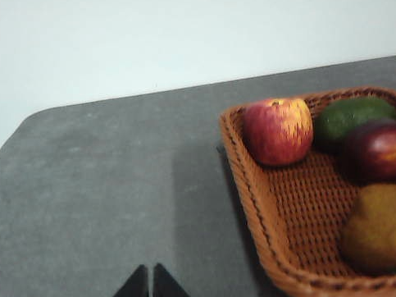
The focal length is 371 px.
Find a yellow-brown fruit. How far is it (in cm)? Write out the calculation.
Position in the image: (376, 227)
Edges: (373, 184), (373, 273)
Size in the image = 273 − 184 = 89 px
True size ≈ 6.4 cm
Distance = focal length × true size / size in the image = 371 × 6.4 / 89 = 26.7 cm
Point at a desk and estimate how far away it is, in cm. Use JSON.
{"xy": [72, 201], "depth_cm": 43.5}
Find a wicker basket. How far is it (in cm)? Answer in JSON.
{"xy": [268, 227], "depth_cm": 25.5}
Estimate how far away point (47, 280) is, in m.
0.332
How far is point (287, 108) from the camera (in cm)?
37.3
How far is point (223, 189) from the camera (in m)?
0.406
